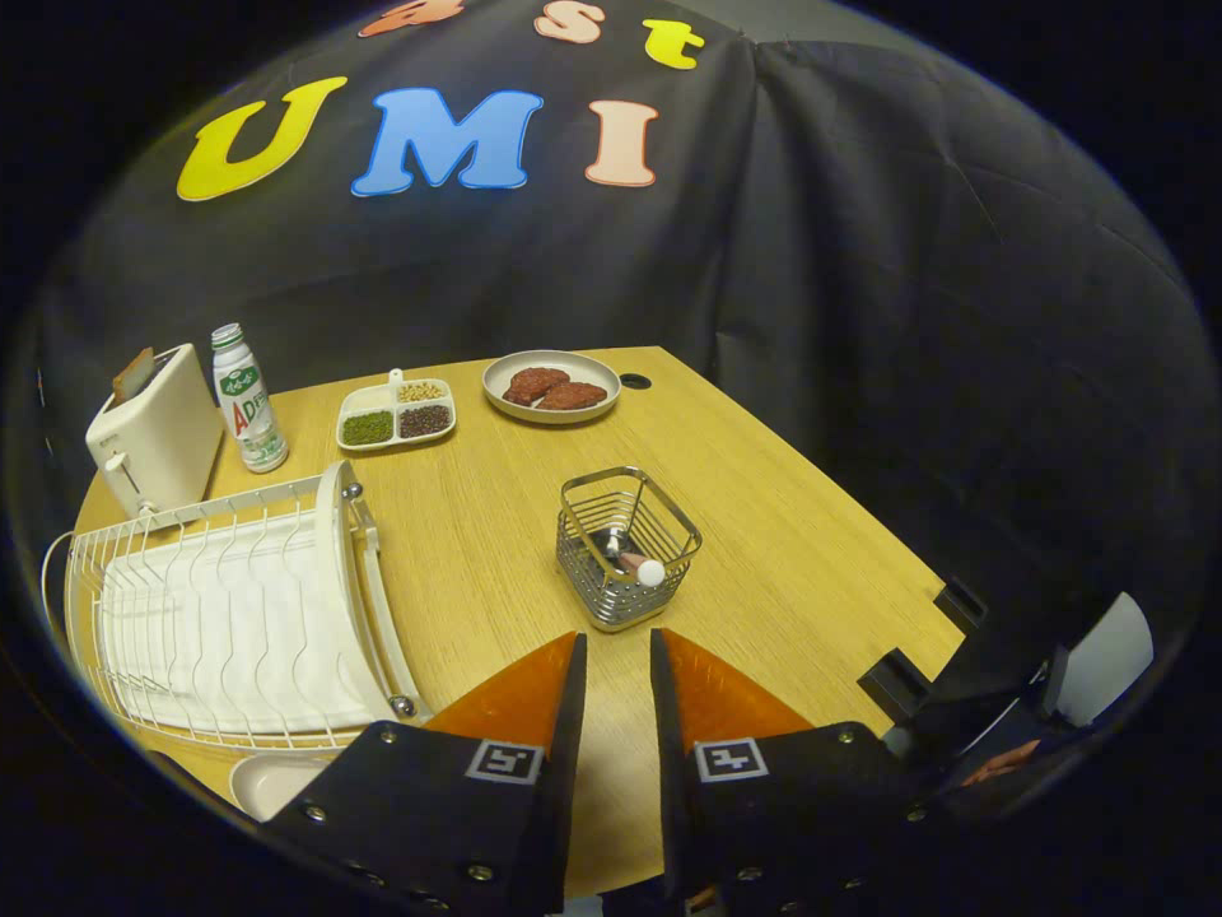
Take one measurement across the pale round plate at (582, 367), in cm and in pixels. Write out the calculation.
True span: about 19.7 cm
Edges: (484, 387), (621, 387)
Span in pixels = 621 - 484 = 137 px
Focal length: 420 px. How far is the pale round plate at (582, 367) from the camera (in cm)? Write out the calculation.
Distance from the camera = focal length * true span / span in pixels = 420 * 19.7 / 137 = 60.4 cm
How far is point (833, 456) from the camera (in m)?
0.920
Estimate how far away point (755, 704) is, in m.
0.089
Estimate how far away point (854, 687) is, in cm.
25.9
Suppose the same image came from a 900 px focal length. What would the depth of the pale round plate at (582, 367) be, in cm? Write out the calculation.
Distance from the camera = focal length * true span / span in pixels = 900 * 19.7 / 137 = 129.4 cm
